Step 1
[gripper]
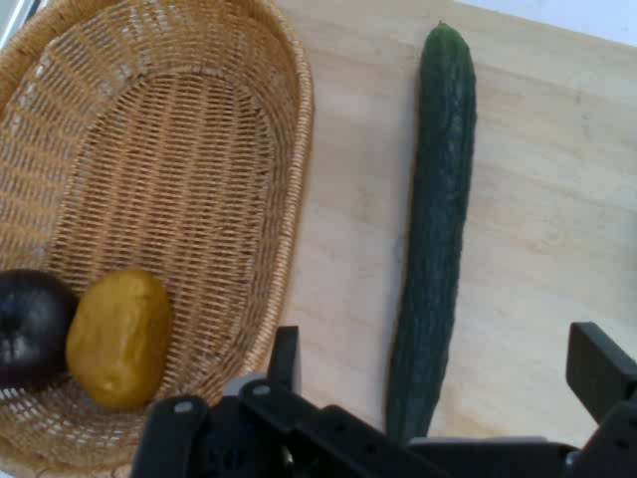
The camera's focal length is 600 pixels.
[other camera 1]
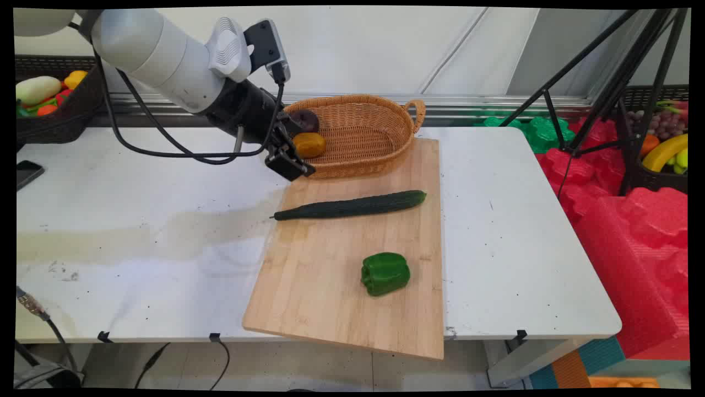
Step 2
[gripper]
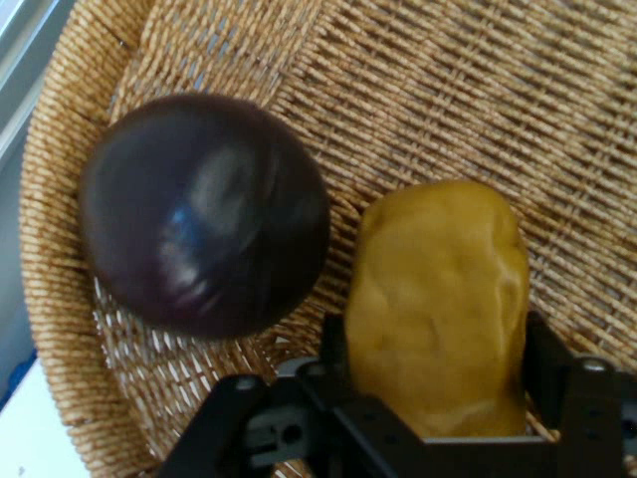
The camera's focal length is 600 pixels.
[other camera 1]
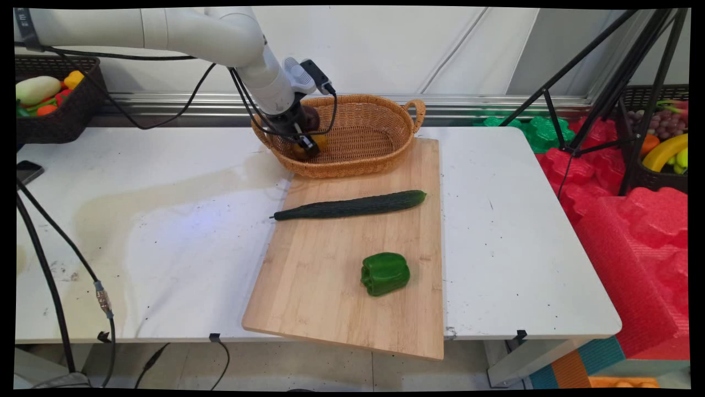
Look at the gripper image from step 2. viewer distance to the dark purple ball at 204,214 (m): 0.168
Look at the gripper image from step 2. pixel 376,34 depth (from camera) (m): 0.235
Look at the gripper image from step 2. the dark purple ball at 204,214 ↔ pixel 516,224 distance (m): 0.089
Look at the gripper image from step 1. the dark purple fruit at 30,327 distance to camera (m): 0.393
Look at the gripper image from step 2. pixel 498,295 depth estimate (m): 0.162
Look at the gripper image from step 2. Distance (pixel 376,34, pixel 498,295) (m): 0.122
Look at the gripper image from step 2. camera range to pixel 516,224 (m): 0.175
